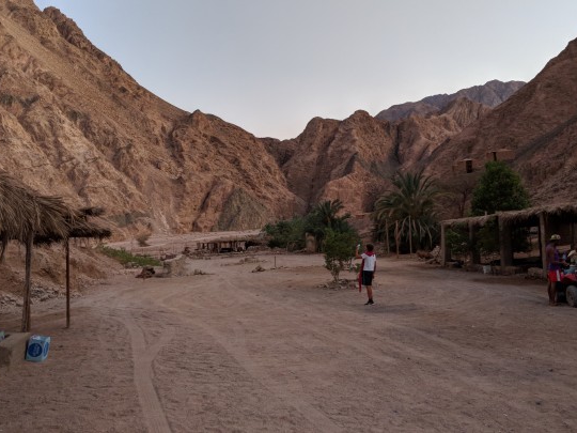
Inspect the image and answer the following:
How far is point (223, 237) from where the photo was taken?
58.3 metres

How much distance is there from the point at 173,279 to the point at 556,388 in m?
16.8

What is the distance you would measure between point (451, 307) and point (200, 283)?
9758 millimetres

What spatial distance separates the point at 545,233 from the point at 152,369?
1385 cm

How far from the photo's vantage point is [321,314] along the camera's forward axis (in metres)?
9.92

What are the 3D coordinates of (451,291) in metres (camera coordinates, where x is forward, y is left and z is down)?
(13.60, -4.41, 2.02)

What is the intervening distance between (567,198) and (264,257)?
69.7ft

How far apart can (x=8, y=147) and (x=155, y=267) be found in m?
35.2

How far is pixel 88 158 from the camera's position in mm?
61197

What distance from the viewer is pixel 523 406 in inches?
173

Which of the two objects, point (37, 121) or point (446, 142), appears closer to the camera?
point (37, 121)

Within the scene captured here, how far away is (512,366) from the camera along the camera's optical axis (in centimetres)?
572

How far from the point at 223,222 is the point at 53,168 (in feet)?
91.5

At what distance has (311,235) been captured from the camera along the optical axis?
40.7 m

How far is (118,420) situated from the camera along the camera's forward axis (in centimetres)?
413

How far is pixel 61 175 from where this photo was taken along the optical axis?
56483 mm

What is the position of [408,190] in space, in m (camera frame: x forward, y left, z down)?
(32.25, -7.71, -1.64)

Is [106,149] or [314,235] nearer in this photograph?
[314,235]

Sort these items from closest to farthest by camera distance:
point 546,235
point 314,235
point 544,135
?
point 546,235, point 314,235, point 544,135

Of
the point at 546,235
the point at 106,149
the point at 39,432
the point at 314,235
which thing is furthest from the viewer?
the point at 106,149

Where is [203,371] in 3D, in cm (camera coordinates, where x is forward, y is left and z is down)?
(572, 96, 176)

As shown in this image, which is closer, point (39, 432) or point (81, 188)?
point (39, 432)

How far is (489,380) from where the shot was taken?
5202 millimetres
